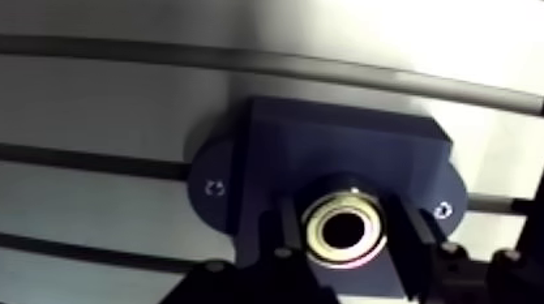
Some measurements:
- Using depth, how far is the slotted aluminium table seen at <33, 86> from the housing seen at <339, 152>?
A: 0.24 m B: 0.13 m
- B
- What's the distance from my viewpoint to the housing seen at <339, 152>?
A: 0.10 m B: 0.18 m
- B
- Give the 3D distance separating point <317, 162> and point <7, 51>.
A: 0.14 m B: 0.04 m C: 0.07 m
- A
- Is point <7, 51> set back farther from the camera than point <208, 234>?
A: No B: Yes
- A
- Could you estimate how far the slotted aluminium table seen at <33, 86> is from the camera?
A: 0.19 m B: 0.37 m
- A
